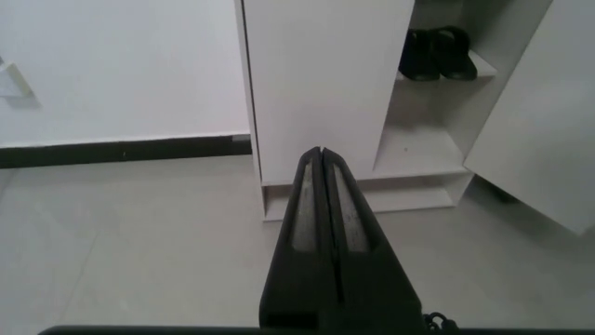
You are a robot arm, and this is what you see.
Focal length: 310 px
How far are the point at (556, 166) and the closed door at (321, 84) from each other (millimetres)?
443 mm.
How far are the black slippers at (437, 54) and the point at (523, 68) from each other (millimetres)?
151 mm.
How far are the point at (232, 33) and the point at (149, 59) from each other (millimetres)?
203 mm.
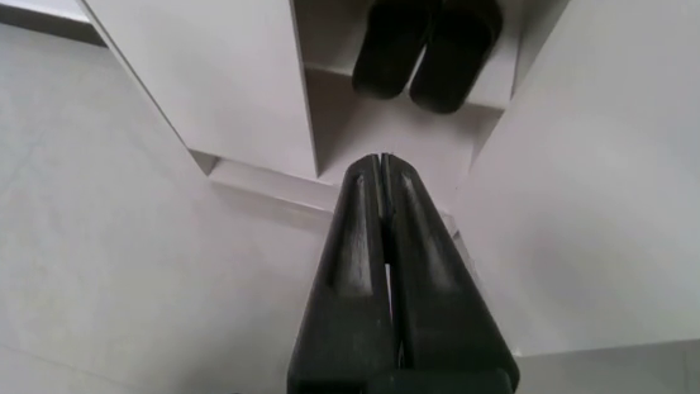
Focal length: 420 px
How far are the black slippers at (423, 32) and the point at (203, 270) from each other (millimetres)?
611 mm.
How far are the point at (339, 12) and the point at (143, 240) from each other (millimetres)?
613 mm.
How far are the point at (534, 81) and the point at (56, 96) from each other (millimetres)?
1088 mm.
